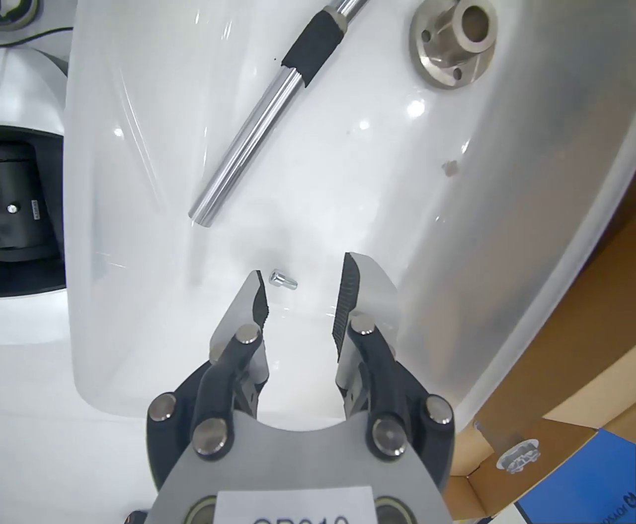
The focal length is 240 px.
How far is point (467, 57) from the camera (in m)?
0.130
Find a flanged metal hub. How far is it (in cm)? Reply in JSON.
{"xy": [455, 43], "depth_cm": 12.3}
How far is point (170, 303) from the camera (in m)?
0.183
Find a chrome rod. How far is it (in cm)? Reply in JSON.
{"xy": [258, 134], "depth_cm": 14.8}
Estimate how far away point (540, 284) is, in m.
0.099
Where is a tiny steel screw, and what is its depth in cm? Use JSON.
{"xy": [282, 281], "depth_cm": 18.9}
